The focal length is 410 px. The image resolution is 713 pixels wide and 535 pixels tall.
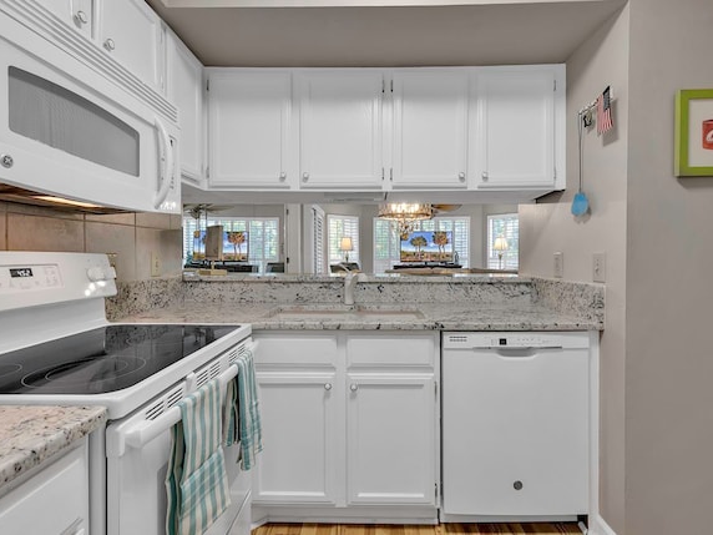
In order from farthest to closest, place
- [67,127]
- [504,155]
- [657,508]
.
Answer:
1. [504,155]
2. [657,508]
3. [67,127]

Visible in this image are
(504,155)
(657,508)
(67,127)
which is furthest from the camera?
(504,155)

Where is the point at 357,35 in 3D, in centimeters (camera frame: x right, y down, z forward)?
(0, -101, 177)

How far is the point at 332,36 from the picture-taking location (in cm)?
178

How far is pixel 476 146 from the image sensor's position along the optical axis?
1999 mm

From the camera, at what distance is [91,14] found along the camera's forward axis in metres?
1.27

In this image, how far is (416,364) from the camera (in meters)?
1.69

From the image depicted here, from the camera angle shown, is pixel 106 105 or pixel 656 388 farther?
pixel 656 388

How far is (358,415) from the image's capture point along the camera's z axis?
1702 mm

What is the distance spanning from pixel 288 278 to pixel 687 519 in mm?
2015

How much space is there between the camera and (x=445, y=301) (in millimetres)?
2286

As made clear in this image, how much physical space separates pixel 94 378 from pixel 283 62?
5.48 ft

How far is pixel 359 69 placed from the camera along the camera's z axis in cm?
201

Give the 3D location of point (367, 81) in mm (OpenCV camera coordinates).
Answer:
(54, -922, 2013)

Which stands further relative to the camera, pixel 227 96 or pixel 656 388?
pixel 227 96

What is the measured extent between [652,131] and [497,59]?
801 mm

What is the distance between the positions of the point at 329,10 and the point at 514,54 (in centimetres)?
90

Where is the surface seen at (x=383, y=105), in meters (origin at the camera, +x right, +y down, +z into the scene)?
(0.13, -0.81, 2.02)

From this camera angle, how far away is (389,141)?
6.62 feet

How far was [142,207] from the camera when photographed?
1247mm

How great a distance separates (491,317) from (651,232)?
68 centimetres

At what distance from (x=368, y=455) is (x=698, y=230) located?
154 cm

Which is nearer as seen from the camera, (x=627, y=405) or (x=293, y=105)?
(x=627, y=405)
